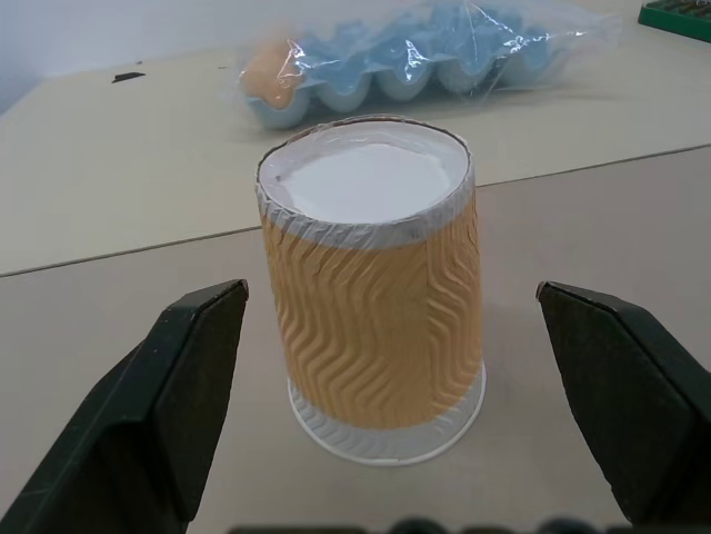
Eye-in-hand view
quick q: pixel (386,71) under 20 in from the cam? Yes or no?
Yes
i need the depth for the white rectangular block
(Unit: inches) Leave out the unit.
Not in frame
